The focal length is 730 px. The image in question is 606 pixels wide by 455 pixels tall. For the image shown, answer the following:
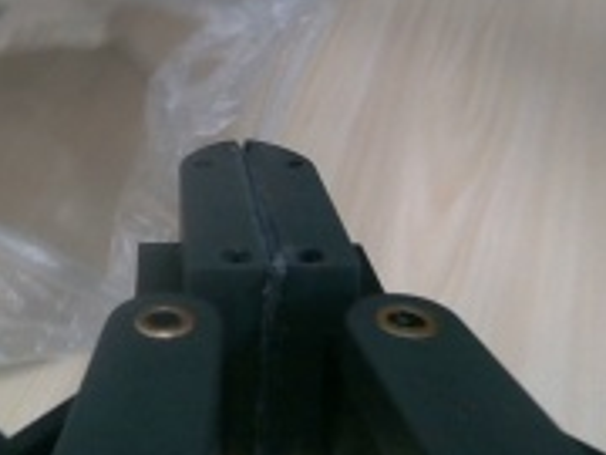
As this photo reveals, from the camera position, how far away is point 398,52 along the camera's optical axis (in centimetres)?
30.2

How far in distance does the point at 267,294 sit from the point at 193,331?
0.013m

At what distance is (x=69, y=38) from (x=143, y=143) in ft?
0.157

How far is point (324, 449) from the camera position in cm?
8.8

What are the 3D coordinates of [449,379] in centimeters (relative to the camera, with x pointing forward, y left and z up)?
(6.9, -1.2, -1.3)

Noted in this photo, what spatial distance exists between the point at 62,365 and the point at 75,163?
2.60 inches

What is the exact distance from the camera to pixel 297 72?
0.904ft

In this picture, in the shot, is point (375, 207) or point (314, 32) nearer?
point (375, 207)

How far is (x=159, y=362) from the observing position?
6.7 cm

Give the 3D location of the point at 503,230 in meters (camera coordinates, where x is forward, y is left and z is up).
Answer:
(0.267, -0.066, 0.000)

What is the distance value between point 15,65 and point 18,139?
1.19 inches

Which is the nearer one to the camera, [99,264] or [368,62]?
[99,264]

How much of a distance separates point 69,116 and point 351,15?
0.441ft

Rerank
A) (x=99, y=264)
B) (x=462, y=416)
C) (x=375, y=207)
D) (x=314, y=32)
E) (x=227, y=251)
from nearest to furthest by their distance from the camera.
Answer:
1. (x=462, y=416)
2. (x=227, y=251)
3. (x=99, y=264)
4. (x=375, y=207)
5. (x=314, y=32)

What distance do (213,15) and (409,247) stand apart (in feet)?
0.354

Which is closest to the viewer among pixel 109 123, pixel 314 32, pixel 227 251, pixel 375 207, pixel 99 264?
pixel 227 251

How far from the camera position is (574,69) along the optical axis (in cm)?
33.3

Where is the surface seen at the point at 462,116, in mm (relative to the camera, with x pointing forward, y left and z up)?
(293, -60, 43)

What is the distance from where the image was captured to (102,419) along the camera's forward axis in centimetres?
6.0

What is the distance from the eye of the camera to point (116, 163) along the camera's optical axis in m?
0.226

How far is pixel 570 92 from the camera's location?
1.061 ft

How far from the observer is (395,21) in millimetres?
312
